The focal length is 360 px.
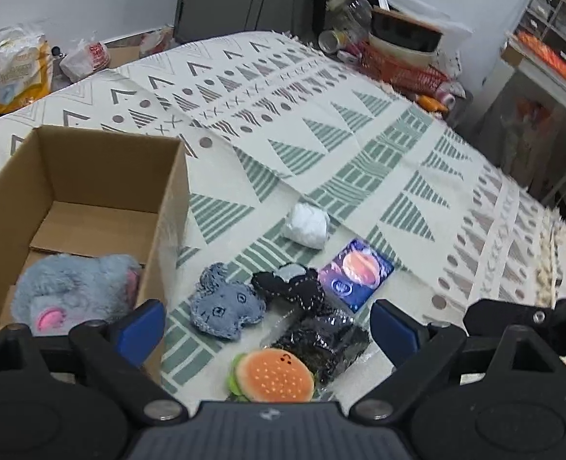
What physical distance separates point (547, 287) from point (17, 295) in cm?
61.3

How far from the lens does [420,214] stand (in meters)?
0.426

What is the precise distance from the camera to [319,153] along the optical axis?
470 millimetres

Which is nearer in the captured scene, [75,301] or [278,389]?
[75,301]

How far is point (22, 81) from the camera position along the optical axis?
883mm

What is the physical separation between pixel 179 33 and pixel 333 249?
1.620 m

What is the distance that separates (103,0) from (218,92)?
109.5 cm

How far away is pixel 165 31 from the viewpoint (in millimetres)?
1346

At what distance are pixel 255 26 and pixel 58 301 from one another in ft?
4.519

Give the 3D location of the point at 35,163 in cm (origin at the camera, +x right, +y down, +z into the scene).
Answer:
(-22.8, -6.0, 27.2)

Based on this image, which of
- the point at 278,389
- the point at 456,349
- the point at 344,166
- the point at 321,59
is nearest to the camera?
the point at 456,349

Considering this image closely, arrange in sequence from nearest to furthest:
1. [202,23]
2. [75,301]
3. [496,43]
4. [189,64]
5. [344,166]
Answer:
[75,301], [344,166], [189,64], [496,43], [202,23]

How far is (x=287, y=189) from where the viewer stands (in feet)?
1.276

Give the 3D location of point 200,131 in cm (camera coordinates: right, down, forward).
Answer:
(-10.0, -11.9, 41.9)

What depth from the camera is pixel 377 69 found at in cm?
66.3

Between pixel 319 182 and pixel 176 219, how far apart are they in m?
0.206

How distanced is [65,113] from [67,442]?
47.9cm

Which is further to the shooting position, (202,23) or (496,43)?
(202,23)

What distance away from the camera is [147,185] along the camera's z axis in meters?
0.314

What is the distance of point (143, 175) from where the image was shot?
30.6 cm

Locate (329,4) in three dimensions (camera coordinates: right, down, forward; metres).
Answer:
(0.119, -0.541, 0.742)

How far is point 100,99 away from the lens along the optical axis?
0.434 m

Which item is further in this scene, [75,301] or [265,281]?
[265,281]
